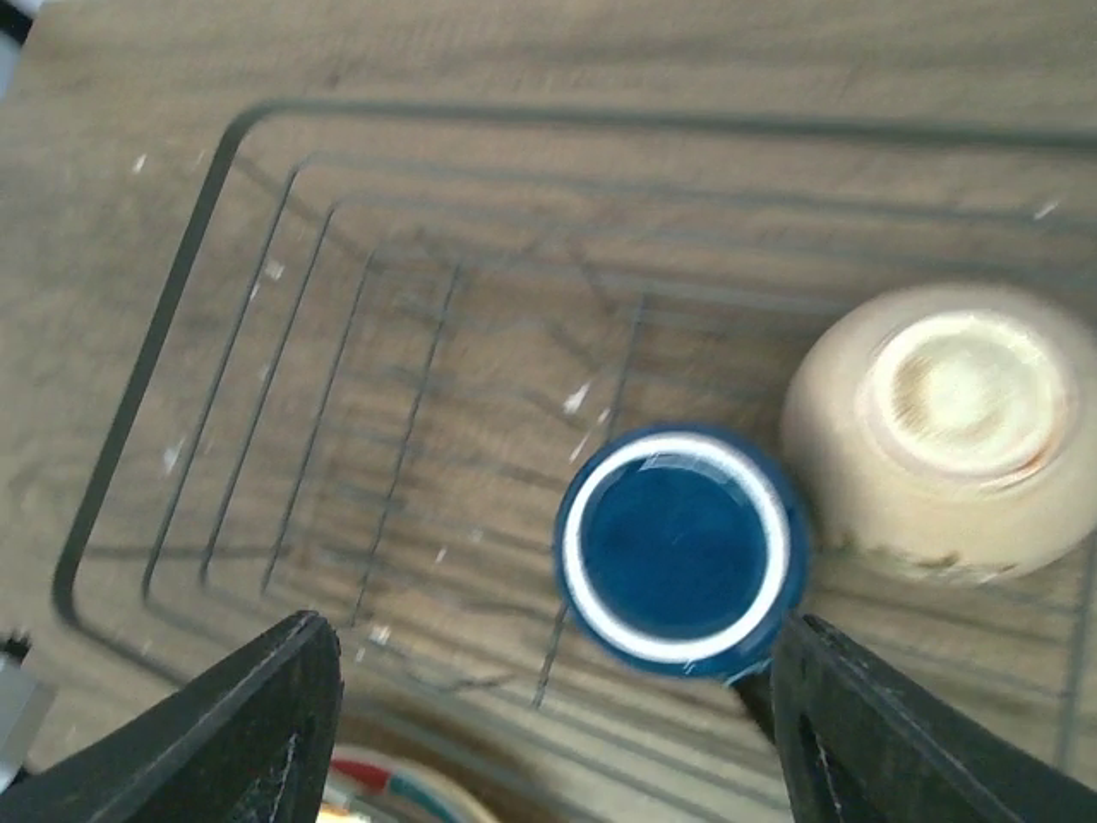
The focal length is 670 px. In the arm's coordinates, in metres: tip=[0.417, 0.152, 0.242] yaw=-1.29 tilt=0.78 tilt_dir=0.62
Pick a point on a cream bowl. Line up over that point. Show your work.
Cream bowl: pixel (938, 419)
Spot straight below the gripper: (680, 630)
Offset right in the image ≈ 0.082 m
Offset up in the image ≈ 0.064 m
Image right, in the arm's axes = (cos(yaw), sin(yaw)) = (cos(-1.29), sin(-1.29)) = (0.277, -0.961)
Image up, in the arm's axes = (-sin(yaw), cos(yaw)) = (0.961, 0.277)
Move = offset right * image right + offset up * image up = 0.082 * (0.277, -0.961) + 0.064 * (0.961, 0.277) = (0.084, -0.061) m
Target = tip + move = (0.417, 0.152) + (0.084, -0.061) = (0.501, 0.091) m
Length of the move = sqrt(0.084^2 + (-0.061)^2) = 0.104 m
Lined up to begin with (within 0.02 m)? 0.104 >= 0.02, so no
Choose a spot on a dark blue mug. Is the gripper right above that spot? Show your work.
Dark blue mug: pixel (679, 523)
Spot straight below the gripper: (680, 630)
Offset right in the image ≈ 0.001 m
Offset up in the image ≈ 0.033 m
Image right, in the arm's axes = (cos(yaw), sin(yaw)) = (cos(-1.29), sin(-1.29)) = (0.277, -0.961)
Image up, in the arm's axes = (-sin(yaw), cos(yaw)) = (0.961, 0.277)
Move = offset right * image right + offset up * image up = 0.001 * (0.277, -0.961) + 0.033 * (0.961, 0.277) = (0.032, 0.008) m
Target = tip + move = (0.417, 0.152) + (0.032, 0.008) = (0.449, 0.160) m
Length of the move = sqrt(0.032^2 + 0.008^2) = 0.033 m
Lined up (within 0.02 m)? 0.033 >= 0.02, so no
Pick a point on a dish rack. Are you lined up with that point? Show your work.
Dish rack: pixel (420, 304)
Spot straight below the gripper: (680, 630)
Offset right in the image ≈ -0.158 m
Offset up in the image ≈ 0.179 m
Image right, in the arm's axes = (cos(yaw), sin(yaw)) = (cos(-1.29), sin(-1.29)) = (0.277, -0.961)
Image up, in the arm's axes = (-sin(yaw), cos(yaw)) = (0.961, 0.277)
Move = offset right * image right + offset up * image up = -0.158 * (0.277, -0.961) + 0.179 * (0.961, 0.277) = (0.128, 0.201) m
Target = tip + move = (0.417, 0.152) + (0.128, 0.201) = (0.545, 0.353) m
Length of the move = sqrt(0.128^2 + 0.201^2) = 0.238 m
Lined up (within 0.02 m)? 0.238 >= 0.02, so no
